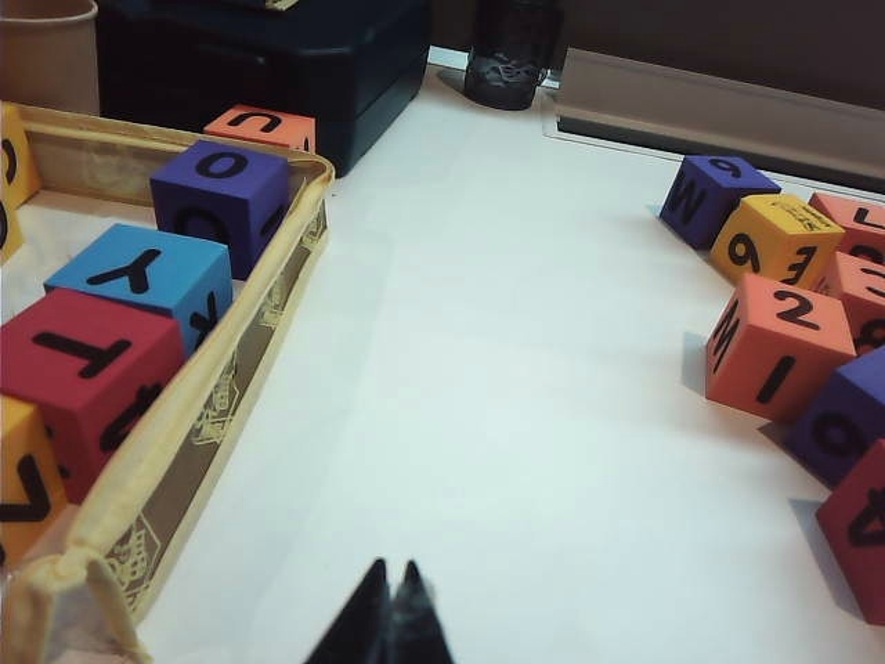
If the gripper moves 1 inch in the direction it points, is it still short of the beige-rimmed fabric tray at pixel (127, 533), or not? Return a boolean.
True
Sideways adjustment for the orange cube at pixel (862, 217)?
Right 10.9 inches
Does the orange block at pixel (779, 339) appear on the right-hand side relative to the gripper? Return a boolean.
True
is the beige-rimmed fabric tray at pixel (127, 533) left of the jaws
Return a boolean.
True
fingertips to the orange cube at pixel (862, 217), forward component along the gripper's pointing direction only?
Approximately 13.5 inches
remaining fingertip advance to the orange block at pixel (779, 339)?
Approximately 7.6 inches
